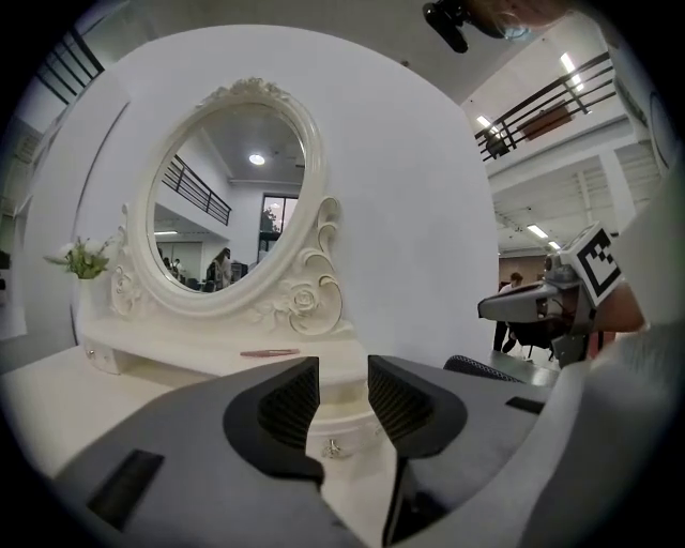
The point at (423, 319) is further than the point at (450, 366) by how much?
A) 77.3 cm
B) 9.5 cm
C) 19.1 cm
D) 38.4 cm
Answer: B
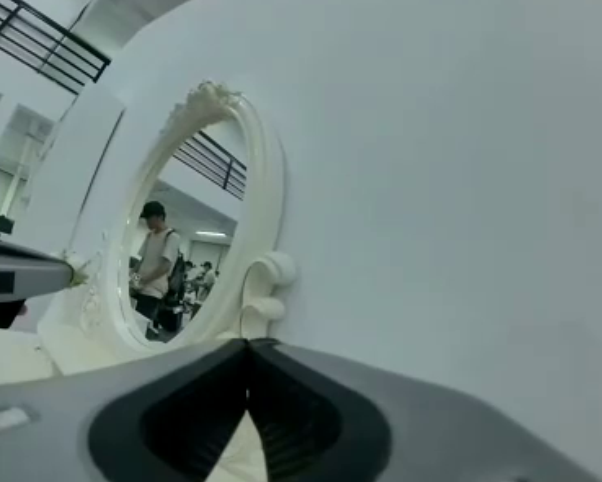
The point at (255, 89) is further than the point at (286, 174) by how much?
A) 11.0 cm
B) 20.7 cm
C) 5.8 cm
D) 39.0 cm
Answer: A
